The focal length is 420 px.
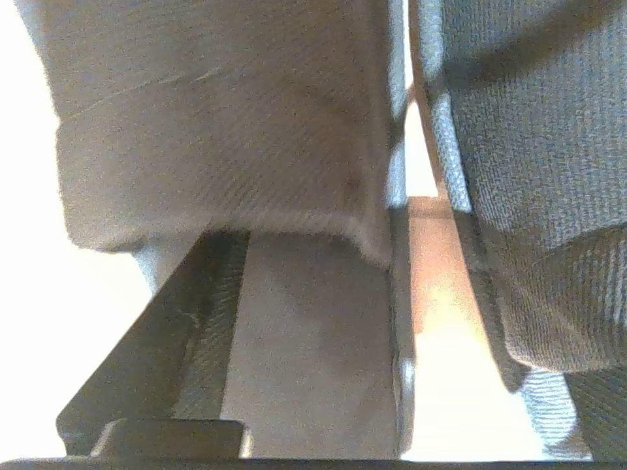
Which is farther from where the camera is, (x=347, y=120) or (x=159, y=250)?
(x=159, y=250)

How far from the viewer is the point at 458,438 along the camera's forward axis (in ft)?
0.507

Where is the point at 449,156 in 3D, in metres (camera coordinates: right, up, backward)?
(0.040, 0.023, -0.120)

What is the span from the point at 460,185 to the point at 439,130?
0.017 meters

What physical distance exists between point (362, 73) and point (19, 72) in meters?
0.101

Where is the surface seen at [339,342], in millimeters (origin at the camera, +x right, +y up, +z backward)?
(9, -35, -136)

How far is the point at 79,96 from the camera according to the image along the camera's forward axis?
0.107m

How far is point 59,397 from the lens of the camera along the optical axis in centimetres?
16.1

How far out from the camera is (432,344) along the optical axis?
0.142 metres

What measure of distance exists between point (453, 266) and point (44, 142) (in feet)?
0.437

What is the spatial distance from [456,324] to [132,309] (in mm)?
111

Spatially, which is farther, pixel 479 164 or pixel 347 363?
pixel 347 363

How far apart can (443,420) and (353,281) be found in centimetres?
6.9

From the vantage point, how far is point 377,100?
0.373 ft

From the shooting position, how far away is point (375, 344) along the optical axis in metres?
0.136

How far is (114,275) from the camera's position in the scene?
0.148 meters

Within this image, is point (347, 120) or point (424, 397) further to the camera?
point (424, 397)

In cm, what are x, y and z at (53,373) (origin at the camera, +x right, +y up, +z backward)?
(-9.2, -4.9, -15.9)

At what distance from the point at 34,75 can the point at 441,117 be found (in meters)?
0.120

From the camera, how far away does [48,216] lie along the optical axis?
14.4cm

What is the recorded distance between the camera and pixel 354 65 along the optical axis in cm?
10.9
